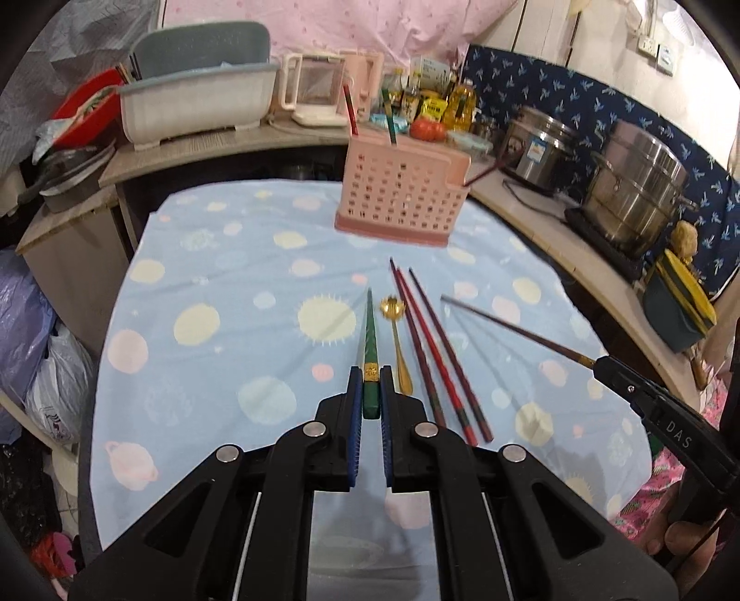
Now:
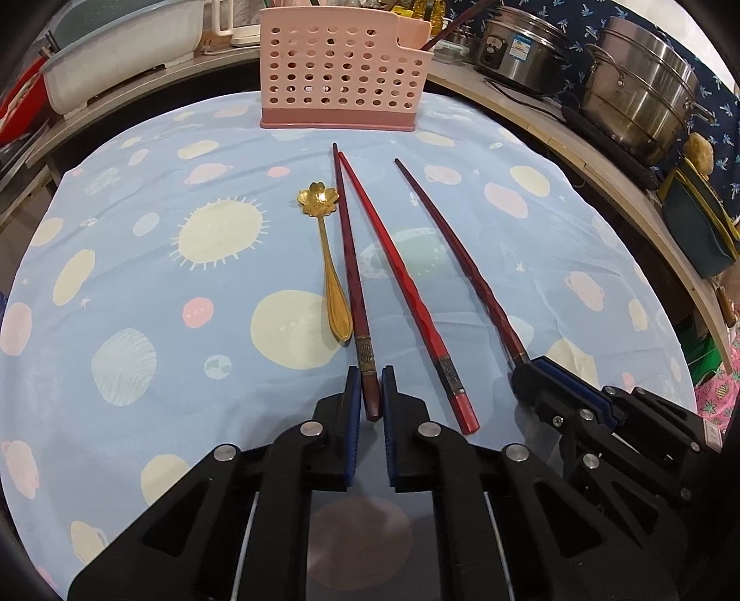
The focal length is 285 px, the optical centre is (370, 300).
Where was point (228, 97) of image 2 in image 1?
[299, 184]
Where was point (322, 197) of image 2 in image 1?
[397, 309]
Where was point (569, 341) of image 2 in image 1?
[534, 404]
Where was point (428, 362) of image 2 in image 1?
[452, 410]
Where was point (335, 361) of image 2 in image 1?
hidden
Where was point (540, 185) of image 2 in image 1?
[533, 294]
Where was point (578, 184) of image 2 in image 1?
[570, 281]
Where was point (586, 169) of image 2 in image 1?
[575, 273]
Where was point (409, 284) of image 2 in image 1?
[443, 367]
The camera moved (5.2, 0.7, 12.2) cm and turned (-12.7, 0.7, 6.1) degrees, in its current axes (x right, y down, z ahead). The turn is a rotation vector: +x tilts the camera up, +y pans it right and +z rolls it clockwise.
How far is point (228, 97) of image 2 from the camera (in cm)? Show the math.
Match in image 1: (299, 184)
Lens distortion: too large to triangulate
Estimated depth ~ 32.4 cm
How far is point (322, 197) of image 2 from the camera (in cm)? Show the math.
Match in image 1: (397, 309)
Lens distortion: small
Without the rotation = (397, 309) rotated by (12.7, -0.7, -6.1) degrees = (391, 242)
Disparity in x = 391 - 322 = 69 px
Pixels from centre = 391 - 370 = 21 px
Depth = (focal length * move right - pixels from centre * move ahead) / disparity = (285 * 5.2 - 21 * 12.2) / 69 = (1482 - 256.2) / 69 = 1225.8 / 69 = 17.8 cm
